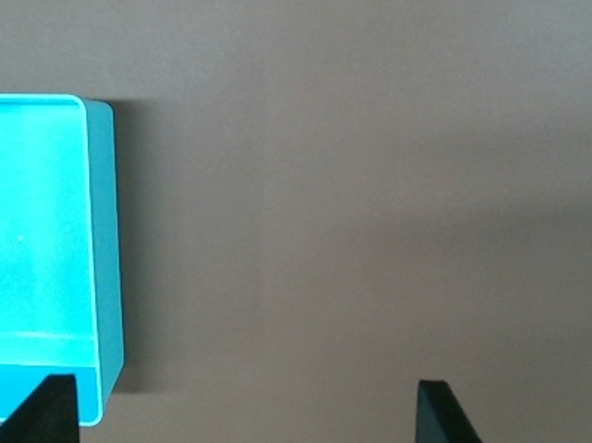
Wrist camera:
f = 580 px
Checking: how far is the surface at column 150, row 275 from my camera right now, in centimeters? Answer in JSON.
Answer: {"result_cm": 63.5}
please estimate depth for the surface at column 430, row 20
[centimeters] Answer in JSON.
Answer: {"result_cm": 57.0}
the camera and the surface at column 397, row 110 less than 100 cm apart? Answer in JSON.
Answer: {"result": true}
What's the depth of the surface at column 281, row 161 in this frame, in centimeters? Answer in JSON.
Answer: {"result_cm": 60.5}
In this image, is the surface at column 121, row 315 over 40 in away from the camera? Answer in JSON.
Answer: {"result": false}
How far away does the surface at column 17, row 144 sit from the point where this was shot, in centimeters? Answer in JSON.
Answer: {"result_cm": 60.7}
